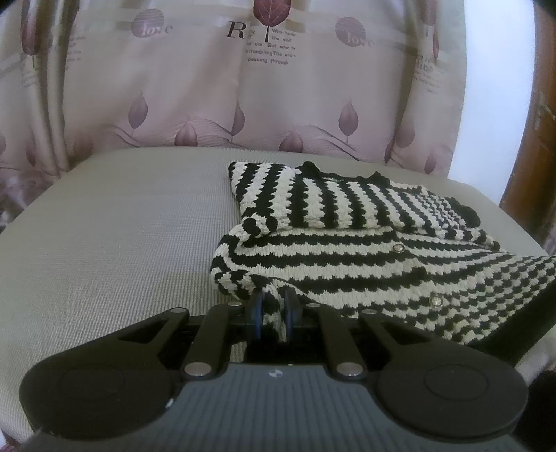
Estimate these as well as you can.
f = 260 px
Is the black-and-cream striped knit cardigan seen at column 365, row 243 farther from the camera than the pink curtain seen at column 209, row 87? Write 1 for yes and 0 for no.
0
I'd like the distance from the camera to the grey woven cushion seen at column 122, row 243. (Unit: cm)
That's 26.9 centimeters.
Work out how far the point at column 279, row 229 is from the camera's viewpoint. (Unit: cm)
Close to 31.5 centimeters.
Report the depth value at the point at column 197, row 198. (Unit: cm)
About 37.2 centimeters from the camera.
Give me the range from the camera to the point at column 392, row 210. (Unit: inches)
Around 13.7 inches.
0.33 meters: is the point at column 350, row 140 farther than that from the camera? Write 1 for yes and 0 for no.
1
